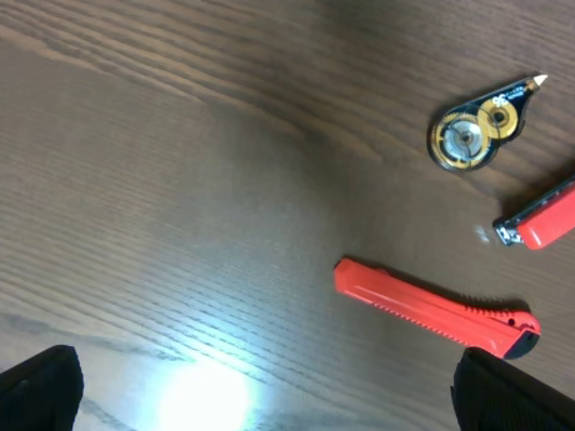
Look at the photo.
Going to the red utility knife near (504, 331) and then back again, does the gripper move rightward first, in the camera's view?
yes

To push the red utility knife near (504, 331) away from the gripper, which side of it should your hand go on, left or right, as seen from the camera?
left

